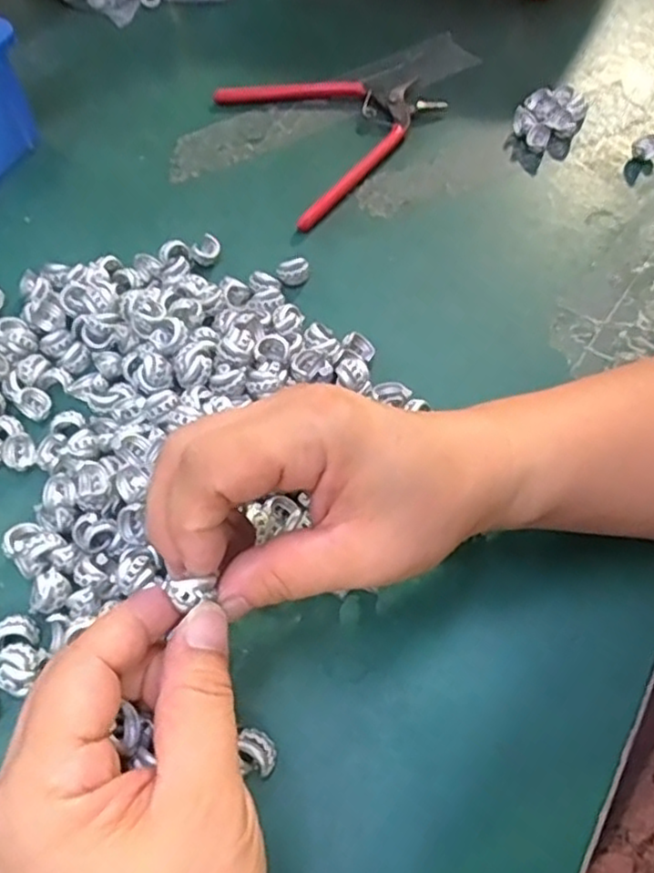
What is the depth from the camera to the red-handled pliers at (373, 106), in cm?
44.7
